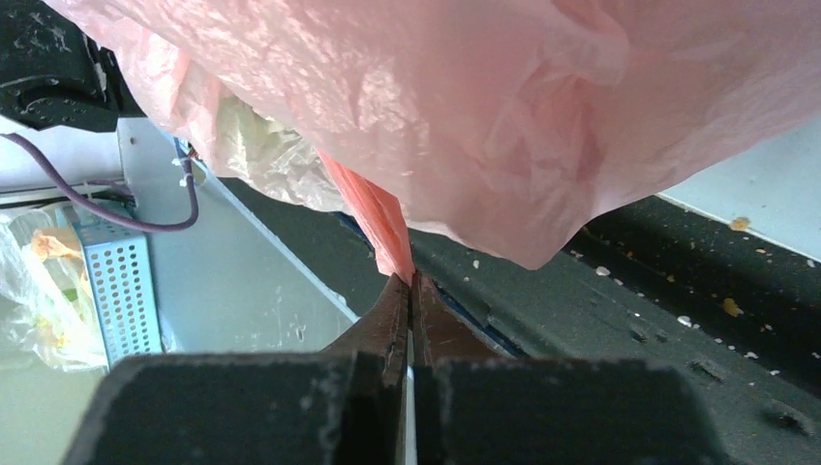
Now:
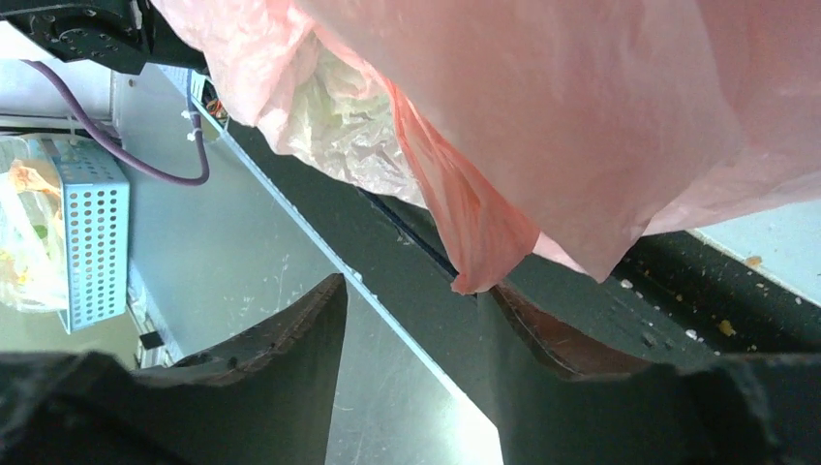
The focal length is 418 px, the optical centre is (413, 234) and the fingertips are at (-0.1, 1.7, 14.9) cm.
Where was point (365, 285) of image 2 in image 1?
[350, 308]
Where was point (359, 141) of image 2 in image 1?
[296, 160]
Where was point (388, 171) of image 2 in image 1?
[325, 189]
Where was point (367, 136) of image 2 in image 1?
[303, 153]
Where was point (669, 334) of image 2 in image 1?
[660, 324]
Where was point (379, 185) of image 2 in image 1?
[323, 203]
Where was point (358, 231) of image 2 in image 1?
[334, 252]
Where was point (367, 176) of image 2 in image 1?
[310, 196]
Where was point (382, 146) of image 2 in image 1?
[318, 163]
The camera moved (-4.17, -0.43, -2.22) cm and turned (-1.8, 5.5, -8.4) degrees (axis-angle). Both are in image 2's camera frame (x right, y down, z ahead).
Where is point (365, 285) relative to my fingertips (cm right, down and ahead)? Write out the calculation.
In image 1: (350, 308)
Lens distortion: small
With the camera's turn undone = (350, 308) rotated by (1.8, -5.5, 8.4) degrees = (299, 283)
Parallax in x = 299 - 365 = -66 px
Pixels from centre = 299 - 413 = -114 px
Depth = (focal length * move right - pixels from centre * move ahead) / parallax = (418 * (-4.17) - (-114) * (-2.22)) / (-66) = (-1743.06 - 253.08) / (-66) = -1996.14 / (-66) = 30.2 cm
Right of the camera = (x - centre x) * depth / focal length = (365 - 413) * 30.2 / 418 = -3.5 cm
Down from the camera = (y - centre y) * depth / focal length = (285 - 234) * 30.2 / 418 = 3.7 cm
From the fingertips = (right, down, depth) - fingertips = (-3.5, 3.7, 30.2) - (-0.1, 1.7, 14.9) = (-3.4, 2.0, 15.3) cm
Would the fingertips close on that exact spot? no
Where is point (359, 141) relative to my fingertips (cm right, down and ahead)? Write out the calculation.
In image 1: (296, 160)
Lens distortion: small
With the camera's turn undone = (296, 160) rotated by (1.8, -5.5, 8.4) degrees = (264, 124)
Parallax in x = 264 - 359 = -95 px
Pixels from centre = 264 - 413 = -149 px
Depth = (focal length * move right - pixels from centre * move ahead) / parallax = (418 * (-4.17) - (-149) * (-2.22)) / (-95) = (-1743.06 - 330.78) / (-95) = -2073.84 / (-95) = 21.8 cm
Right of the camera = (x - centre x) * depth / focal length = (359 - 413) * 21.8 / 418 = -2.8 cm
Down from the camera = (y - centre y) * depth / focal length = (141 - 234) * 21.8 / 418 = -4.9 cm
From the fingertips = (right, down, depth) - fingertips = (-2.8, -4.9, 21.8) - (-0.1, 1.7, 14.9) = (-2.7, -6.6, 6.9) cm
Would the fingertips close on that exact spot? no
